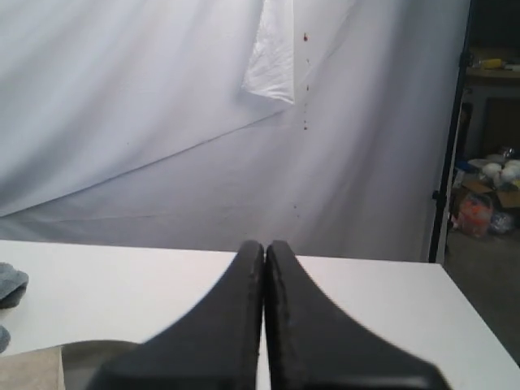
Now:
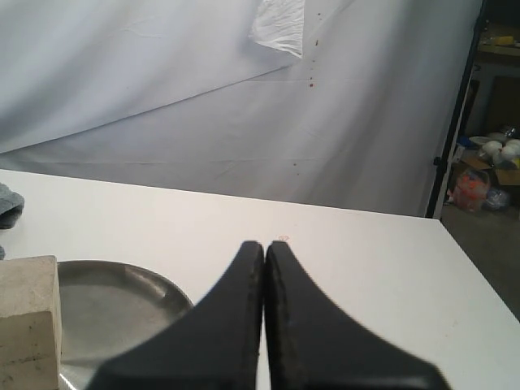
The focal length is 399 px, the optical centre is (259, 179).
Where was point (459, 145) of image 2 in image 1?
[458, 170]
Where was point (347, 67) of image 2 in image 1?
[339, 110]
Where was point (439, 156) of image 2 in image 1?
[438, 190]
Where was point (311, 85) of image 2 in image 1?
[305, 128]
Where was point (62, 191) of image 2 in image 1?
[66, 260]
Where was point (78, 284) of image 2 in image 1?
[83, 366]
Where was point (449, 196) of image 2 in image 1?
[454, 222]
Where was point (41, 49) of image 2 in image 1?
[41, 113]
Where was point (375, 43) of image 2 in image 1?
[364, 86]
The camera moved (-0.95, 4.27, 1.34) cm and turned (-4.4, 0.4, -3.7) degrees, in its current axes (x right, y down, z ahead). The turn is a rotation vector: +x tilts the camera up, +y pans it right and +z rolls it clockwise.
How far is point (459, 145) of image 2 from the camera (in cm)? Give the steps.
Same point in image 1: (458, 170)
Lens distortion: small
With the camera's turn undone = (458, 170) rotated by (4.4, -0.4, 3.7) degrees = (456, 152)
Shift in y = 152 - 145 = 7 px, too small to triangulate
Estimated depth ≈ 322.1 cm
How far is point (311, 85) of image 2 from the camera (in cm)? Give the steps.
Same point in image 1: (305, 128)
Lens distortion: small
With the camera's turn undone = (305, 128) rotated by (4.4, -0.4, 3.7) degrees = (307, 100)
Shift in y = 100 - 85 = 15 px
Pixels from centre = 100 - 179 = -79 px
Depth = (focal length × move down - pixels from centre × move ahead) / shift = (399 × 4.27 - (-79) × 1.34) / 15 = (1703.73 - (-105.86)) / 15 = 1809.59 / 15 = 120.6 cm
